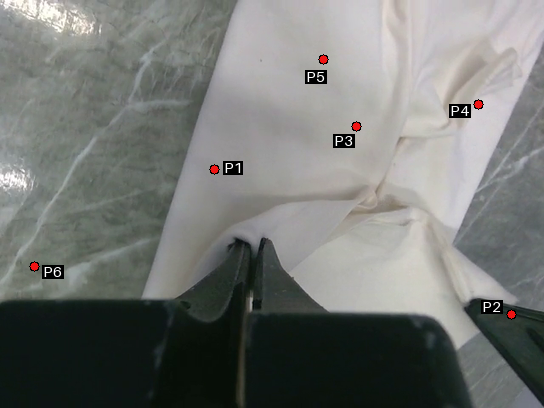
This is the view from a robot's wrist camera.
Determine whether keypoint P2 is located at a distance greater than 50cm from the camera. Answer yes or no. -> no
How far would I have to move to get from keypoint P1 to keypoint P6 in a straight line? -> 10.2cm
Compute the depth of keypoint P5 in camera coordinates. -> 18.2cm
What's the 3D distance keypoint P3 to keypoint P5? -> 4.6cm
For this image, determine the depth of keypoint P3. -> 20.5cm
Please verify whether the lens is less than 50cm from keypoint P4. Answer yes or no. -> yes
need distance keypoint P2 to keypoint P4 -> 15.1cm
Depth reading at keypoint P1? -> 18.2cm
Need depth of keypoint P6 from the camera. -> 16.5cm
